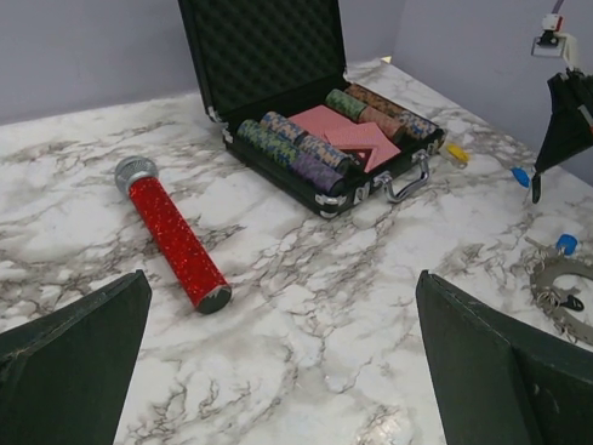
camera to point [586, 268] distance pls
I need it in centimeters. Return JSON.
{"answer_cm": 60.0}
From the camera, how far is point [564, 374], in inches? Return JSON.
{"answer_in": 2.9}
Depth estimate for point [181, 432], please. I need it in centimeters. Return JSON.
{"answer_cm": 38.2}
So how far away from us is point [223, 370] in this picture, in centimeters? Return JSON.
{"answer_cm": 42.8}
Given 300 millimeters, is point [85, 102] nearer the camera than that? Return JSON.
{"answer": false}
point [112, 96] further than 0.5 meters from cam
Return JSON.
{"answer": true}
